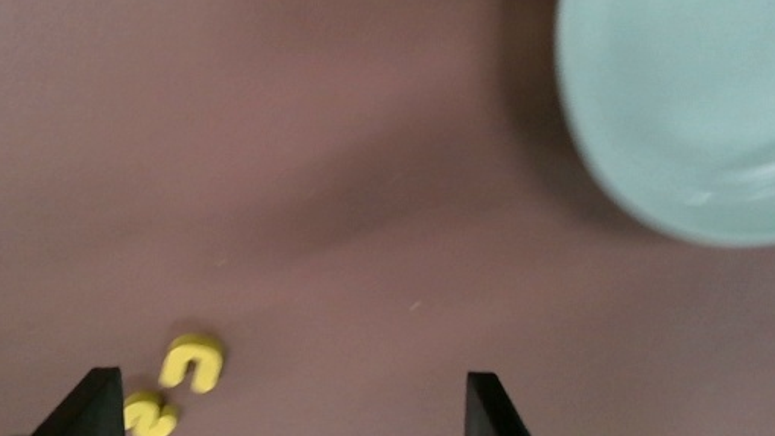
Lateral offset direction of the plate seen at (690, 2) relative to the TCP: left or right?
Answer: right
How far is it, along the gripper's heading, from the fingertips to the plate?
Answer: about 2.8 inches
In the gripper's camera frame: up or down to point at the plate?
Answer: up
